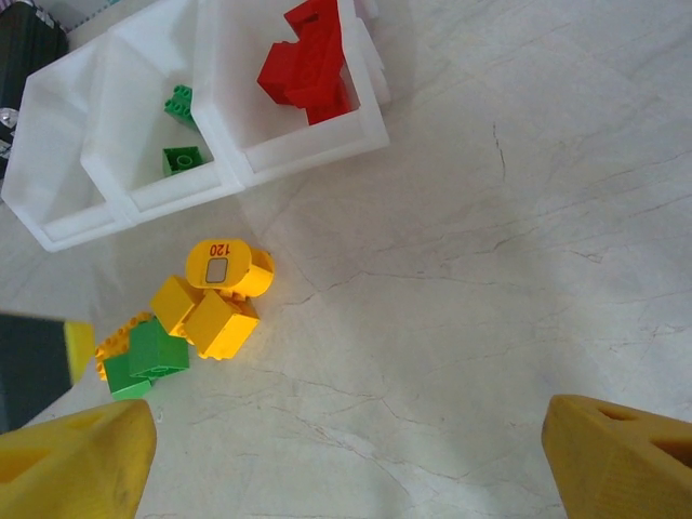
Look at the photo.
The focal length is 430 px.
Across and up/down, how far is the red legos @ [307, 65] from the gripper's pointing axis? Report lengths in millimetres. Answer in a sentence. To line the gripper up with the red legos @ [307, 65] in its own frame, it should move 28 millimetres left and 64 millimetres up.
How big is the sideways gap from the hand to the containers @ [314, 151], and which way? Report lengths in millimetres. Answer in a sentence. I need to move sideways to line up with the containers @ [314, 151], and the move is 22 millimetres left.
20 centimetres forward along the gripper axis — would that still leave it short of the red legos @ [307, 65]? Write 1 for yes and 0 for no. 1
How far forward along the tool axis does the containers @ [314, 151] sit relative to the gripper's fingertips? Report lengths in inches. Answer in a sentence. The gripper's remaining advance to be level with the containers @ [314, 151] is 9.4 inches.
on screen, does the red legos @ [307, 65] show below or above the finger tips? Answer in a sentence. The red legos @ [307, 65] appears above the finger tips in the picture.
